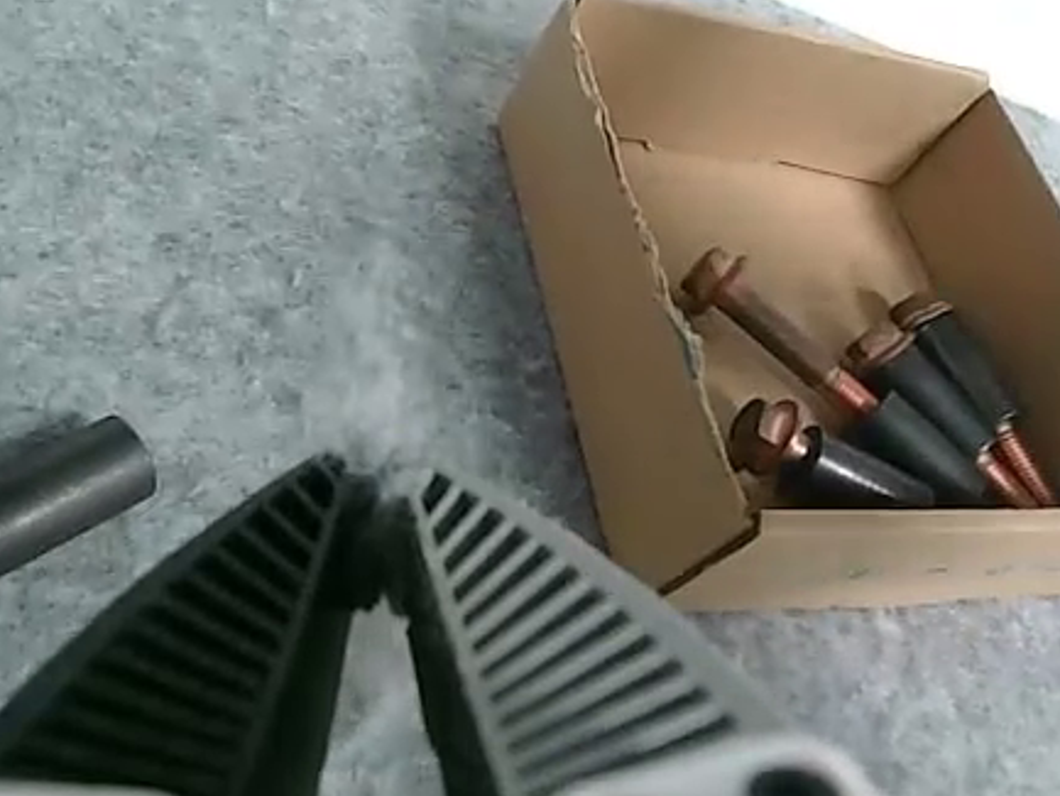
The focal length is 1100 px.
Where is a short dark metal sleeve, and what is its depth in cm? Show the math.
Location: (11, 515)
Edge pixels: (28, 453), (69, 536)
Size in pixels = √((69 − 28)² + (536 − 453)²) = 93 px
Actual size ≈ 1.7 cm
Distance = focal length × actual size / size in pixels = 1100 × 1.7 / 93 = 20.1 cm
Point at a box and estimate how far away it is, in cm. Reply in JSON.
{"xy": [870, 172], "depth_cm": 36.8}
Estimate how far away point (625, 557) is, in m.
0.245
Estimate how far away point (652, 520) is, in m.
0.235
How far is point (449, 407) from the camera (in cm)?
25.9
